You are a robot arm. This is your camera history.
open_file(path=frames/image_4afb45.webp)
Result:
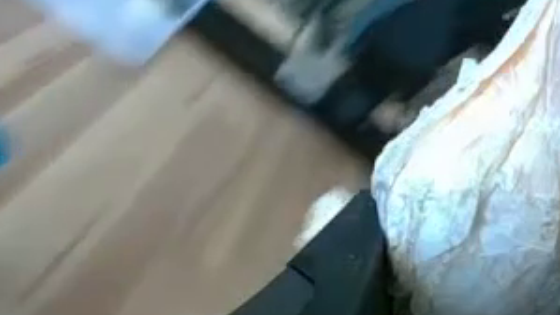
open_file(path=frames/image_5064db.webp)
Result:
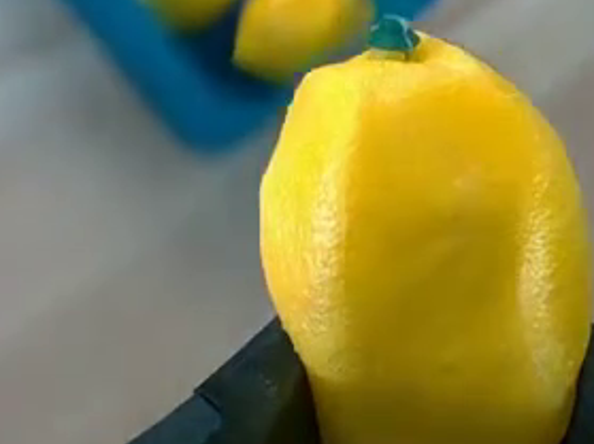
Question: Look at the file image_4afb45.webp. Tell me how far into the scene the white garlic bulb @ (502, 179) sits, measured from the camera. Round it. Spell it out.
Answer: three inches

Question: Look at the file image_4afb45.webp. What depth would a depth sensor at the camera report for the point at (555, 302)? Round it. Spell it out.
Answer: three inches

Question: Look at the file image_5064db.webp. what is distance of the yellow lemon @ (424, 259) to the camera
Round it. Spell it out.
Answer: three inches

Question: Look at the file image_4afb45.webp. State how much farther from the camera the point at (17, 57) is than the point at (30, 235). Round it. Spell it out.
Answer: four inches

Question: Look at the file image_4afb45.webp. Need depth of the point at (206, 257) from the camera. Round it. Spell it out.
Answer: eighteen inches

